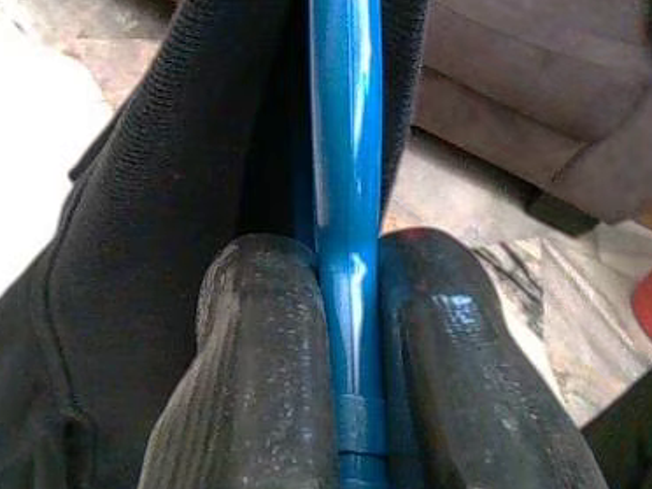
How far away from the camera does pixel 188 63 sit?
0.108 metres

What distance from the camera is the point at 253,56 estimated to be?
10.7 cm

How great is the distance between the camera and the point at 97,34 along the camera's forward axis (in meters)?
1.213

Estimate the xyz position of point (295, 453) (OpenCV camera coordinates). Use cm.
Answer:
(-0.3, 1.7, 5.8)

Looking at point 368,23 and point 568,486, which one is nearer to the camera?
point 568,486

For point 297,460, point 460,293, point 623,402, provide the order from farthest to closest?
1. point 623,402
2. point 460,293
3. point 297,460

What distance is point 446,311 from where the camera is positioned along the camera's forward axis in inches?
2.96

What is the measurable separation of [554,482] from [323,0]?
6.4 centimetres

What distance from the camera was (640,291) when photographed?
56.00 inches

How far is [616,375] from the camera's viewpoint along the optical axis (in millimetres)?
1295

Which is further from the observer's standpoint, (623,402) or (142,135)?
(623,402)

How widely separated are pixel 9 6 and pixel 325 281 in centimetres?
127.4

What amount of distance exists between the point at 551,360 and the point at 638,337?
0.251m

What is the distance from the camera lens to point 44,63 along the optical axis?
112.3cm

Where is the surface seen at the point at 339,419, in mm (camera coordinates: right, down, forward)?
(1, 18, 75)

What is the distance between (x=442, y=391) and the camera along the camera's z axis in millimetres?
65

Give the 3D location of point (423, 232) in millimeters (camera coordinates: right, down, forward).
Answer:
(13, -2, 93)

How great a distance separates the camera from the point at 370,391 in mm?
78

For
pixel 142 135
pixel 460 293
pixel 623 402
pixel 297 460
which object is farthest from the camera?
pixel 623 402

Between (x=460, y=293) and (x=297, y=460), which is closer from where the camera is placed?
(x=297, y=460)

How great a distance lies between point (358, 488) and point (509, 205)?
147.6 centimetres

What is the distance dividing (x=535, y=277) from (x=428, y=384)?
1368mm

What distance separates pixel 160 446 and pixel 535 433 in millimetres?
34
